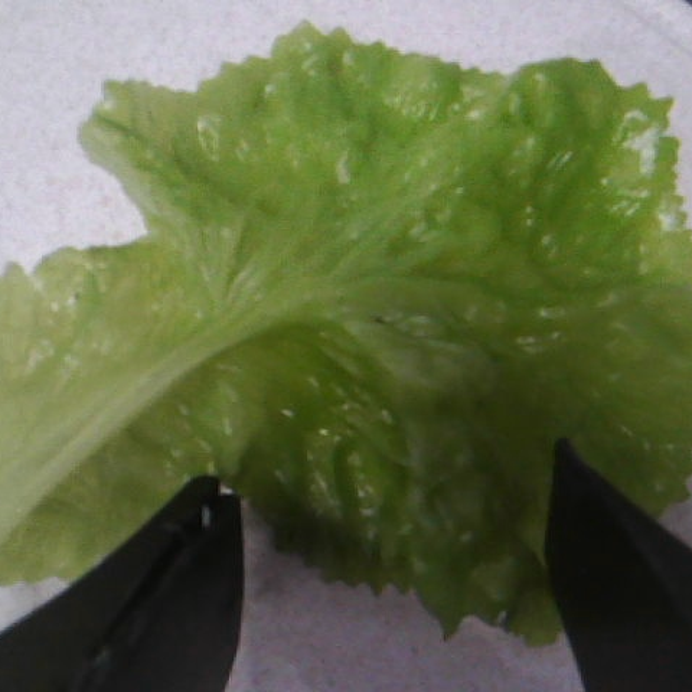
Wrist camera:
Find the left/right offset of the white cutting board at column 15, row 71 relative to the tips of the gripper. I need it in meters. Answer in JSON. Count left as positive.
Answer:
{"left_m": 0.078}
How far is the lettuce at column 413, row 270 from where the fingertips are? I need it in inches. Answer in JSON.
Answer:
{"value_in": 1.7}
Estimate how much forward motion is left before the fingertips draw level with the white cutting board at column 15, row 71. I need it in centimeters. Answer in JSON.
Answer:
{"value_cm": 5.8}
